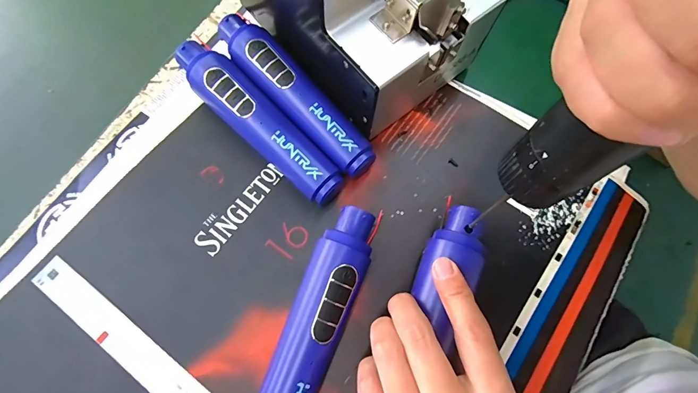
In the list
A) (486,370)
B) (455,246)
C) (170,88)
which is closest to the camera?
(486,370)

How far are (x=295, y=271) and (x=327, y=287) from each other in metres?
0.048

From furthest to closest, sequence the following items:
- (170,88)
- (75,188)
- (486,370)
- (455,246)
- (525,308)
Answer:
(170,88) > (75,188) > (525,308) > (455,246) > (486,370)

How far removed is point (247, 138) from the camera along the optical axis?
10.93 inches

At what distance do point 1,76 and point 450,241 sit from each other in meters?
0.491

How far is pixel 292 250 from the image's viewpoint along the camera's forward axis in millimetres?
272

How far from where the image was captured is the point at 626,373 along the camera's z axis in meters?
0.357

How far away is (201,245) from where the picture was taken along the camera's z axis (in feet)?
0.891

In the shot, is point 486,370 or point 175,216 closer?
point 486,370

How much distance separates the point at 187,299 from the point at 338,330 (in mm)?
117

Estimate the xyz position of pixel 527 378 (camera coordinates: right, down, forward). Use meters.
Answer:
(0.121, 0.124, 0.240)

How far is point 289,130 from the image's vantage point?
27.6cm

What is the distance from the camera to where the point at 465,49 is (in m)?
0.290

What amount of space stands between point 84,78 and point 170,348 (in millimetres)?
376

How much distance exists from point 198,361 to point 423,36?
272 millimetres

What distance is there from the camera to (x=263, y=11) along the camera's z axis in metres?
0.317

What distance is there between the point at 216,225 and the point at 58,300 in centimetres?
12.2

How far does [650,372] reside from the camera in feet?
1.144

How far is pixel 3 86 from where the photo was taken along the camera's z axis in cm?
38.2

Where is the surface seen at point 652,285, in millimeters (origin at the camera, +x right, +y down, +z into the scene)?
(859, 253, 999)

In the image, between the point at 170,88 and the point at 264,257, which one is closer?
the point at 264,257

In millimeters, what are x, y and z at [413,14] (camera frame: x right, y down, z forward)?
(41, -116, 224)
